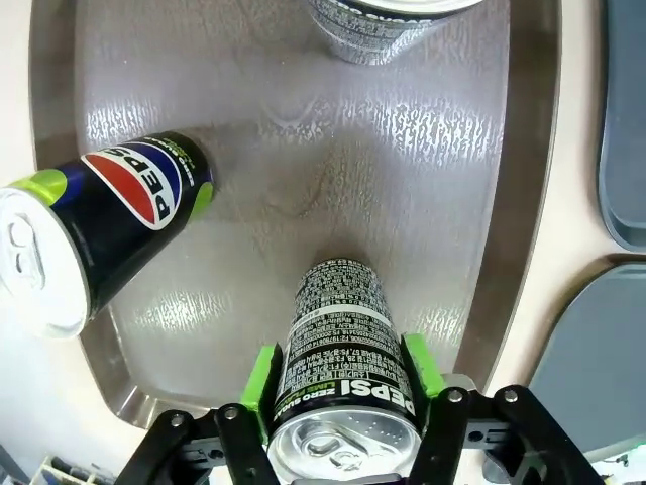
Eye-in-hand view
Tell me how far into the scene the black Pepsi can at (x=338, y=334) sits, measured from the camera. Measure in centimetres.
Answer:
12.9cm
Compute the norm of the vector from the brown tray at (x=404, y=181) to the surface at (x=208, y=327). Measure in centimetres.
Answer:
15.6cm
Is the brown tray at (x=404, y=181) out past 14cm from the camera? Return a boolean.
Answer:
true
